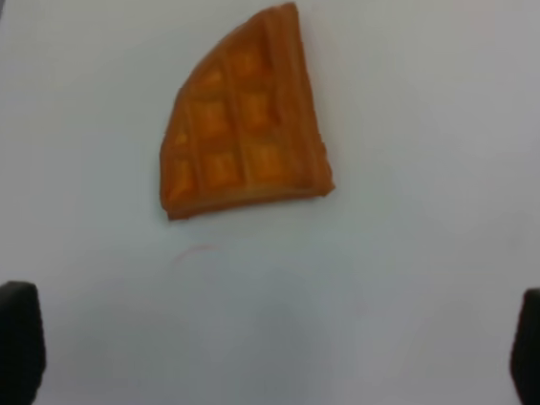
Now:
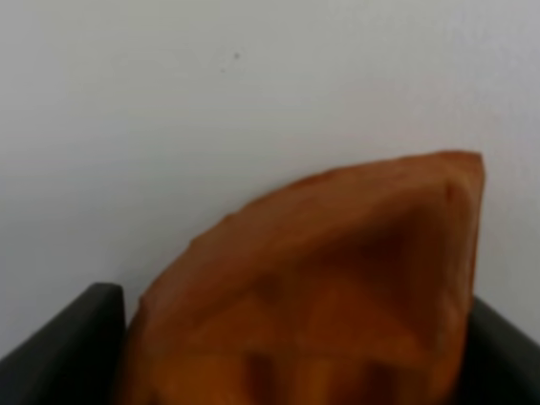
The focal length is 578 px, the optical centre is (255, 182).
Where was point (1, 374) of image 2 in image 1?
on the gripper
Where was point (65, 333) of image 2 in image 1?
on the gripper
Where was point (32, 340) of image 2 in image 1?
on the gripper
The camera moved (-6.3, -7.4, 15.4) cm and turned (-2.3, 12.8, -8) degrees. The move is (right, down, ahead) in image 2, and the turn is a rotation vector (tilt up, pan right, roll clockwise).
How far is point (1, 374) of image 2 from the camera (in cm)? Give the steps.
Same point in image 1: it moves with the camera, so can't triangulate
Depth by eye ≈ 8.5 cm
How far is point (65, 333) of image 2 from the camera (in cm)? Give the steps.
Same point in image 1: it moves with the camera, so can't triangulate
Depth by eye ≈ 9.8 cm
